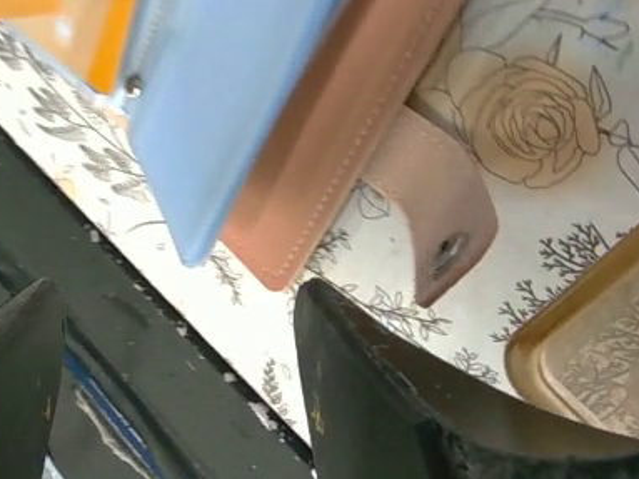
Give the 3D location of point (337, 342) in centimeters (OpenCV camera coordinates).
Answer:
(0.2, 1.5, 11.1)

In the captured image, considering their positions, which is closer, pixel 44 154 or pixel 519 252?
pixel 519 252

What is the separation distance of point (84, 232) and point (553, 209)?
0.540 ft

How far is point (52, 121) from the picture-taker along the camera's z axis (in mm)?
251

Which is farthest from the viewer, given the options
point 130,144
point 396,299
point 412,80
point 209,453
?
point 209,453

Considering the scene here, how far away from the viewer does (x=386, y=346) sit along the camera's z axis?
0.351 feet

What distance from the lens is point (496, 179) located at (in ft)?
0.545

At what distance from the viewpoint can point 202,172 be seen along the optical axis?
179 mm

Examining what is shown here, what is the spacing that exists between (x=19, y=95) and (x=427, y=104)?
0.166 meters

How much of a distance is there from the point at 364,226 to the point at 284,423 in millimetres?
73

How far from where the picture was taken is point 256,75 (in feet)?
0.525

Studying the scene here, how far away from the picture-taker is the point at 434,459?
0.232 feet

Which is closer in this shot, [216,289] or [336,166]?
[336,166]

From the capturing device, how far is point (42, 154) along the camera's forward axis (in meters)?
0.260

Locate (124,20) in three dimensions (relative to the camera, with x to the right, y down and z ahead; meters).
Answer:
(-0.057, -0.064, 0.201)

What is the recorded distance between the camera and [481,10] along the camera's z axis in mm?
158

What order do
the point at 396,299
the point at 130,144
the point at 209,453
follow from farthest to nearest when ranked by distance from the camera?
the point at 209,453 → the point at 130,144 → the point at 396,299

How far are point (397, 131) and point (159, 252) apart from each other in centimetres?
9.9

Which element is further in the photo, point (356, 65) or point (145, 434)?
point (145, 434)

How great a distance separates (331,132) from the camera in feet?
0.570

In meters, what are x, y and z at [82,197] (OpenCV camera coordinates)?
(-0.086, -0.015, 0.253)

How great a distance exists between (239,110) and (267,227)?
4.0cm

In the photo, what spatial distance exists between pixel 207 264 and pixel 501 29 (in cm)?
11.2
